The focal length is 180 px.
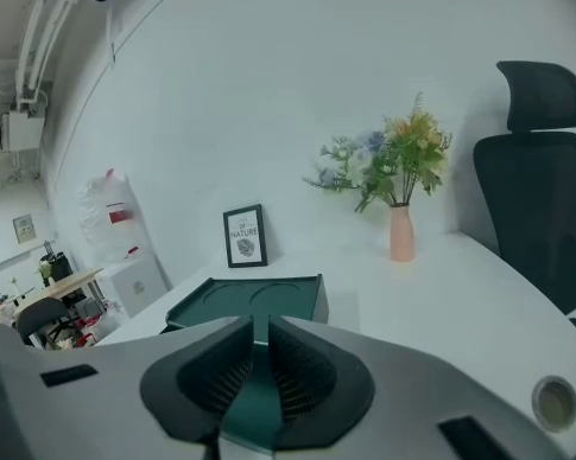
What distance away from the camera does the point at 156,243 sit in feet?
2.629

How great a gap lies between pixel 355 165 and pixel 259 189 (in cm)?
32.9

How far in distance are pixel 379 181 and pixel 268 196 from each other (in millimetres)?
337

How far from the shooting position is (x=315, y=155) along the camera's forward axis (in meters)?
0.494

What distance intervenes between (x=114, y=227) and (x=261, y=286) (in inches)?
35.25

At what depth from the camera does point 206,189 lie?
621 mm

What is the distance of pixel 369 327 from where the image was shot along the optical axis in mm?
255

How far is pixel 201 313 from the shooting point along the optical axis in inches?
10.20

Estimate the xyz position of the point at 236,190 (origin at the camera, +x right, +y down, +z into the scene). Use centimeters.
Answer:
(-17.3, -13.8, 58.9)

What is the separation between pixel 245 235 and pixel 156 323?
1.227 ft

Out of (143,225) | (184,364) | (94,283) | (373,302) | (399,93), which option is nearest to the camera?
(184,364)

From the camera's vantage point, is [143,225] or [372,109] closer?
[372,109]

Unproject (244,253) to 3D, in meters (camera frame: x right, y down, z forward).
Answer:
(-0.147, 0.079, 0.590)

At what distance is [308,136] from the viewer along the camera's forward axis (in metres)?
0.482

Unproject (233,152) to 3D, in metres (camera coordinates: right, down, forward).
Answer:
(-0.177, -0.262, 0.551)

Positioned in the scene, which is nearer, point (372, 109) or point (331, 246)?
point (372, 109)

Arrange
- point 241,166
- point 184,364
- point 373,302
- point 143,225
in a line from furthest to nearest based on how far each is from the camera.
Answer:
point 143,225 → point 241,166 → point 373,302 → point 184,364

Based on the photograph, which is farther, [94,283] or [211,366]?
[94,283]

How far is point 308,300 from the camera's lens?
0.249 m

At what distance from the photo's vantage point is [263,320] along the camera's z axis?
0.224m

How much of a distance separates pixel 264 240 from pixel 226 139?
1.203ft

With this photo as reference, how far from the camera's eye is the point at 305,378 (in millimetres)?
68

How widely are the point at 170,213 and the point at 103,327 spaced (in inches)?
42.44
